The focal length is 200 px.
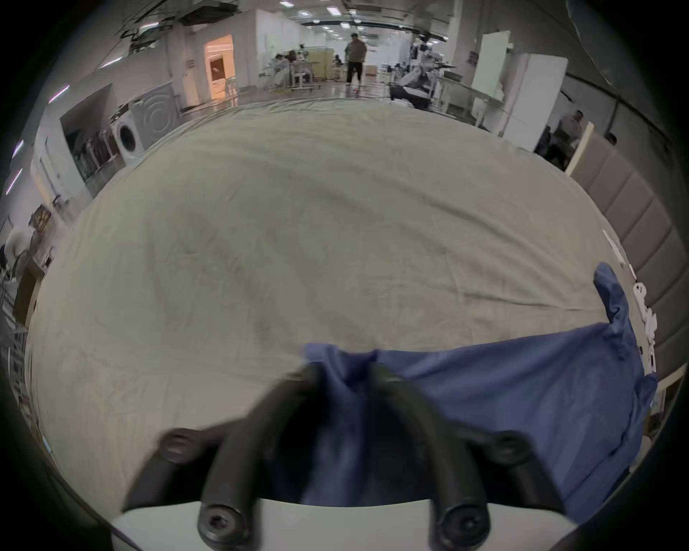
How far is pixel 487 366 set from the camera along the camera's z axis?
10.5 centimetres

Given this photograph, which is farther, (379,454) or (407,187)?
(407,187)

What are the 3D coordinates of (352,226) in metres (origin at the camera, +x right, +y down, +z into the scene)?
(0.007, -0.043, 0.170)

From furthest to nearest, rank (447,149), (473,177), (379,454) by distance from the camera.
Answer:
1. (447,149)
2. (473,177)
3. (379,454)

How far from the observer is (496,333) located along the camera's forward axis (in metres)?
0.124

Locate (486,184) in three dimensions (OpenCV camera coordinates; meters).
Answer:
(0.220, -0.142, 0.247)

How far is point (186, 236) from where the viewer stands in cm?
15.8

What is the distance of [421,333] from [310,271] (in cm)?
8.7

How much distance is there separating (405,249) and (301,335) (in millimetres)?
103

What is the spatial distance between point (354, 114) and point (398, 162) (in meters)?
0.277

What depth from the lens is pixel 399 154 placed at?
0.862ft

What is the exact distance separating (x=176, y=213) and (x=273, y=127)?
10.84 inches

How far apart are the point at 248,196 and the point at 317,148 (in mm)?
135

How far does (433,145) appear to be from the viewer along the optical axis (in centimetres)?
30.8

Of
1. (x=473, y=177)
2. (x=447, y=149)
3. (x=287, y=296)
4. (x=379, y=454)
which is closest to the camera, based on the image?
(x=379, y=454)

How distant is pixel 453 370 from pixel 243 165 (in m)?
0.318

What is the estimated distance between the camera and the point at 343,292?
13.6 centimetres

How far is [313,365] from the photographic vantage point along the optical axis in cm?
10.2

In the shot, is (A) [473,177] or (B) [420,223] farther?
(A) [473,177]

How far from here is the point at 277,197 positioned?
188mm

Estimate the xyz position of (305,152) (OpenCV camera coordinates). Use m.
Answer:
(-0.055, -0.174, 0.249)

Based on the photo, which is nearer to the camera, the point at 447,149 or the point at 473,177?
the point at 473,177

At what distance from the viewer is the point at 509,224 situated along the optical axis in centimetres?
19.9
